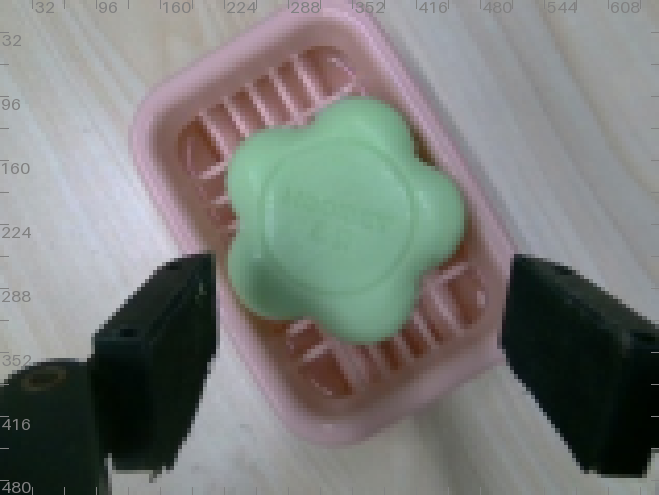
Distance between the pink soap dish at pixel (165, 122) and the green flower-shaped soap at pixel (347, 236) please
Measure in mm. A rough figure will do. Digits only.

70

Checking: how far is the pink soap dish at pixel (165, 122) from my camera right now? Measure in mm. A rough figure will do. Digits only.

135

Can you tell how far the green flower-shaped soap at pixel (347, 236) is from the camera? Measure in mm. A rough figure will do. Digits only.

110

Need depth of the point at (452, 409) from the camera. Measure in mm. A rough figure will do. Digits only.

159

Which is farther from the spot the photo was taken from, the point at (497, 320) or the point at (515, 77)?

point at (515, 77)

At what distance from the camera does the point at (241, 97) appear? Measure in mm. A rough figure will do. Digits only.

149

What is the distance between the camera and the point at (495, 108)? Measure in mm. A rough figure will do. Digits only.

161

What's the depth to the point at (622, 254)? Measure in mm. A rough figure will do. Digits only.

158

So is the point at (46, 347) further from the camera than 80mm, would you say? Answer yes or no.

Yes.

